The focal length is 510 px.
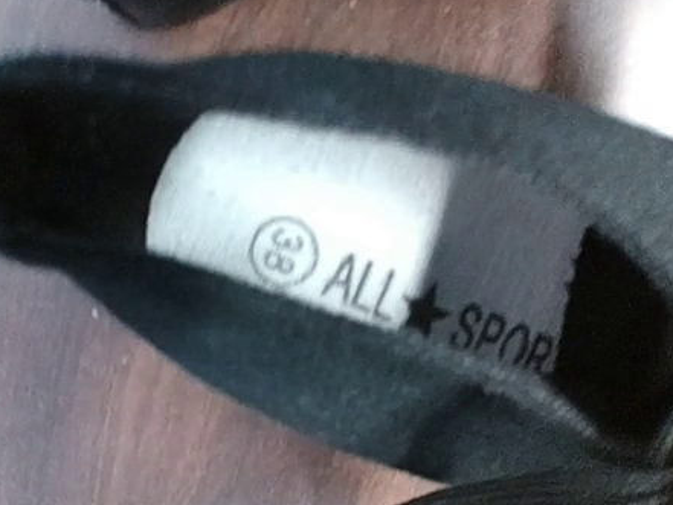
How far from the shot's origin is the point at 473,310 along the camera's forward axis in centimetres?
9.2

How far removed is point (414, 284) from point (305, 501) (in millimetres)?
63

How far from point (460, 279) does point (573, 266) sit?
22mm

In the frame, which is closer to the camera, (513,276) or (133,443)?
(513,276)

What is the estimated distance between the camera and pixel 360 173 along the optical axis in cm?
9.5

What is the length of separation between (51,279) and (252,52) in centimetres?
7.7

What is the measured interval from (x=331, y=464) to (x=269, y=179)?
6.8cm

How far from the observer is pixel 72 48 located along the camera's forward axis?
11.8cm

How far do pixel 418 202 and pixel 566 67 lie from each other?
0.053 meters

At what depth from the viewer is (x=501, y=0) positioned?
0.353ft

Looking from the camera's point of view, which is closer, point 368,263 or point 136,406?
point 368,263

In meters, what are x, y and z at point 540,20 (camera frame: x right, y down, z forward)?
(0.048, -0.055, 0.107)

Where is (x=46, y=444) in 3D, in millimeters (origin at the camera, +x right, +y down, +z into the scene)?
(-83, 54, 123)

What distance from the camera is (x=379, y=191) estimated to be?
0.307 ft

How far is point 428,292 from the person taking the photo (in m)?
0.093

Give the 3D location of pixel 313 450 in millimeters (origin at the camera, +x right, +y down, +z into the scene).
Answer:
(-5, 47, 115)

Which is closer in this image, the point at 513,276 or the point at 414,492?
the point at 513,276

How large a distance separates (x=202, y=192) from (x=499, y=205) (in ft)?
0.186

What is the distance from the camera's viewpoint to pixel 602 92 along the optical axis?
0.106 m

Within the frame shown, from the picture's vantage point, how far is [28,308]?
121 mm

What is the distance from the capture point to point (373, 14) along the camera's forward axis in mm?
111
